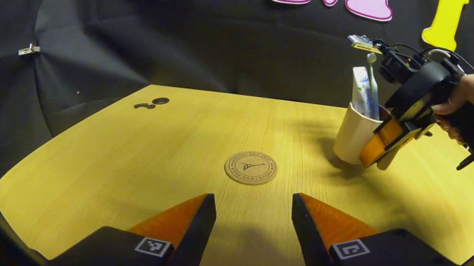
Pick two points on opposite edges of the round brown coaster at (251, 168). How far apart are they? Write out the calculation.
Physical size ~ 8.5 cm
Edge pixels: (224, 168), (277, 168)
Size in the image = 277 - 224 = 53 px
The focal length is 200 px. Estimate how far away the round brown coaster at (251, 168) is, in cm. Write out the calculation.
Distance from the camera = focal length * physical size / size in the image = 200 * 8.5 / 53 = 32.1 cm
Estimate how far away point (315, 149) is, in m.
0.374
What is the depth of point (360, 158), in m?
0.281
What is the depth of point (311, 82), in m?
0.586
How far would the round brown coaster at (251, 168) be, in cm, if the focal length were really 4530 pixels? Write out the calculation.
Distance from the camera = focal length * physical size / size in the image = 4530 * 8.5 / 53 = 726.5 cm
